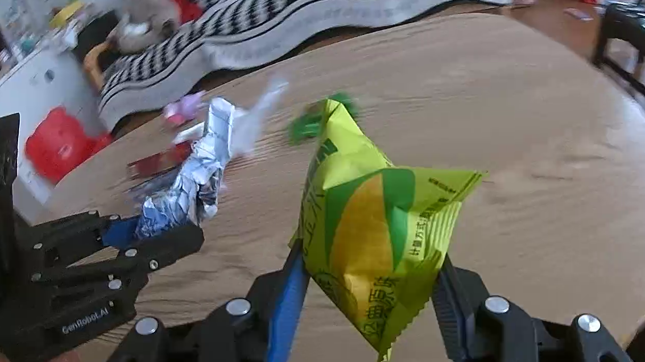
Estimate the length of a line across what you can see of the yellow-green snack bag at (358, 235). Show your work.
Actual size ≈ 5.1 cm
Edges: (300, 210), (438, 270)
Size in pixels = √((438 − 300)² + (270 − 210)²) = 150 px
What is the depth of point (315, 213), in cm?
10.5
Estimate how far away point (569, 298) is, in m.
0.164
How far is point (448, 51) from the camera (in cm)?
40.7
